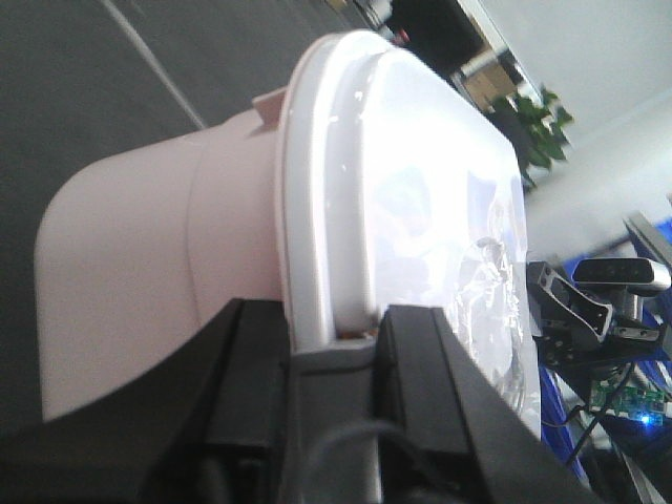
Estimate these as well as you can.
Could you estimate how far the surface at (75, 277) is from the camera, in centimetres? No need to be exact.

18 cm

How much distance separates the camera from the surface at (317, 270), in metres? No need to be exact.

0.11 m

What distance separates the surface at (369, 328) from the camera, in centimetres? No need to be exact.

11 cm

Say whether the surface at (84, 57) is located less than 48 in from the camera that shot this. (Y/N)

Y

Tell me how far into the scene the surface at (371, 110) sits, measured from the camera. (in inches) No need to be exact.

5 in

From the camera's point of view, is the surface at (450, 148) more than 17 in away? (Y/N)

N

